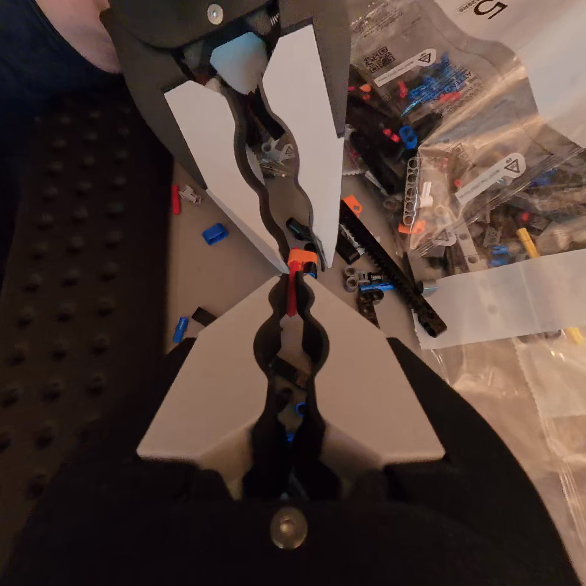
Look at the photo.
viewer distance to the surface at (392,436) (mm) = 66
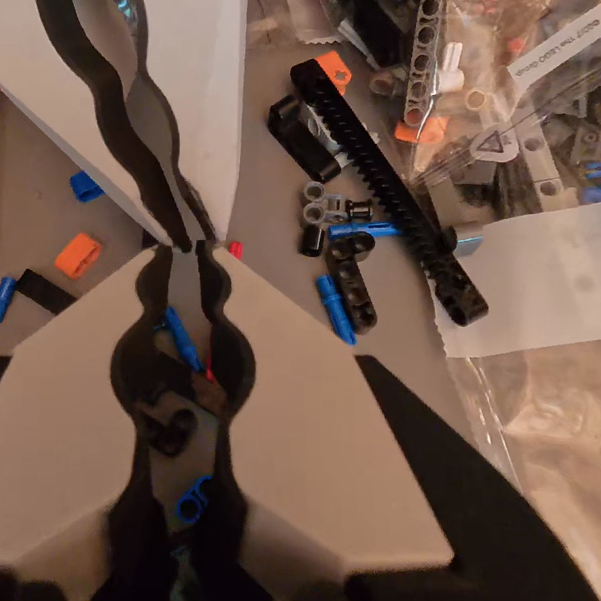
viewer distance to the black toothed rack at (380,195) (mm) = 189
